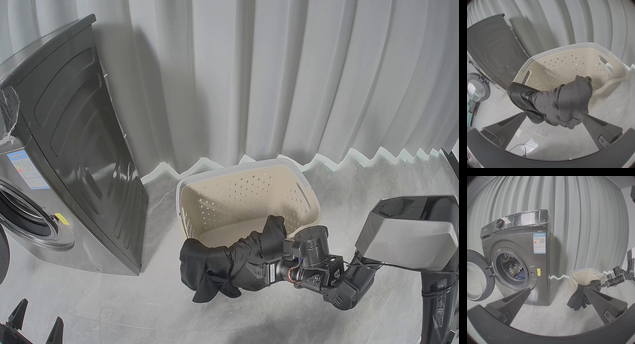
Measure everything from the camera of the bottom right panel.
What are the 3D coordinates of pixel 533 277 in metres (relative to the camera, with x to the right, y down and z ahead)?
(-0.127, 0.123, 0.381)

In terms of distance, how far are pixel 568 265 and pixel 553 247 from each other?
41.4 centimetres

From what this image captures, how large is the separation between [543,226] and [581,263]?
0.897 metres

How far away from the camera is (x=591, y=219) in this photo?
2.207 feet

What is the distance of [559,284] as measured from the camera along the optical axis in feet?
2.840

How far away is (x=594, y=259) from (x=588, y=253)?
8.75 inches

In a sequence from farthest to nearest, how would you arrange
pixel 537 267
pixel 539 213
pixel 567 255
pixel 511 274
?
pixel 567 255 → pixel 511 274 → pixel 537 267 → pixel 539 213

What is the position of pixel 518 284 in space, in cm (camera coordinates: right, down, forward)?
(-29.0, 21.0, 44.5)

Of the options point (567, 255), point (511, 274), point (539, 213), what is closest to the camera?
point (539, 213)

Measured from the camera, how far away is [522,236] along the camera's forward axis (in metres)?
0.278

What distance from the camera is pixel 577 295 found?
0.381 metres

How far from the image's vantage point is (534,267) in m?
0.351

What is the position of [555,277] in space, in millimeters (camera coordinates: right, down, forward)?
(78, 322, 1036)

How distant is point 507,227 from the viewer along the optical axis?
0.249m

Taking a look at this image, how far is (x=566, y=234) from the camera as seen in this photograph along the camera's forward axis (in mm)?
803

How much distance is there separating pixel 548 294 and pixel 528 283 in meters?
0.188

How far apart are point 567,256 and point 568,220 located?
1.877ft

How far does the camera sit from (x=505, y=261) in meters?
0.605

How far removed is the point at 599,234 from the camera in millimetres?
753

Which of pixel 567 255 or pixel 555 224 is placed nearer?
pixel 555 224

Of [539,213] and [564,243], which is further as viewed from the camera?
[564,243]

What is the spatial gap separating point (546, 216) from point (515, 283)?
0.564 meters

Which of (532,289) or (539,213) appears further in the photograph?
(532,289)
